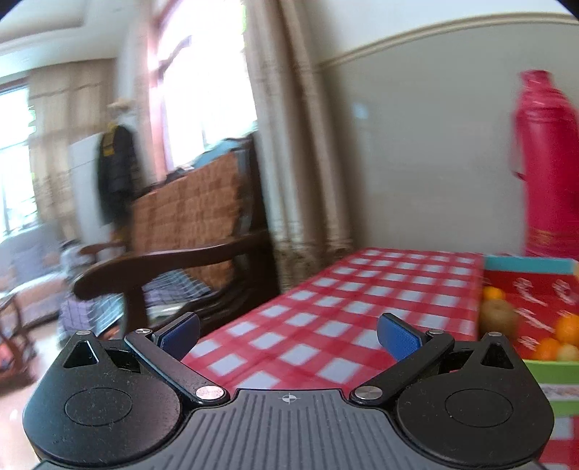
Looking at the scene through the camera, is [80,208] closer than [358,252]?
No

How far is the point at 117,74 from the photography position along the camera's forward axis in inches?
98.07

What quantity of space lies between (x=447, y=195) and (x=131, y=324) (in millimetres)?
797

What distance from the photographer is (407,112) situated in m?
0.552

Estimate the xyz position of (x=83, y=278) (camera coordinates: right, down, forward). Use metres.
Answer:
(-0.431, 0.058, 0.443)

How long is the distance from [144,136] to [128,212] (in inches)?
25.30

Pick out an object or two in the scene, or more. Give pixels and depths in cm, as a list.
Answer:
- kiwi (498, 318): 18.8 cm
- dark wooden armchair (188, 217): 108.6 cm

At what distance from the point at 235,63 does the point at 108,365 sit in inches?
53.13

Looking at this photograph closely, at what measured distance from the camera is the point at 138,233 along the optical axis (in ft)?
5.797

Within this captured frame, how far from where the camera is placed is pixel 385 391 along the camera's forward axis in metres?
0.061

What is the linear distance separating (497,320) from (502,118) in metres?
0.485

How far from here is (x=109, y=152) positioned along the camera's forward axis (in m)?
1.777

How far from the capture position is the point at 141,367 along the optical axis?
0.247 ft

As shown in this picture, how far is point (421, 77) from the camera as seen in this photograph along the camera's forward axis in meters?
0.493

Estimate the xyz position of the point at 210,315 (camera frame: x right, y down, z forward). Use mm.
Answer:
(-221, 182, 720)

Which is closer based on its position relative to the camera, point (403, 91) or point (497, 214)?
point (497, 214)

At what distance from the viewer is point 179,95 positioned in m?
1.475

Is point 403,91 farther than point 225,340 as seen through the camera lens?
Yes
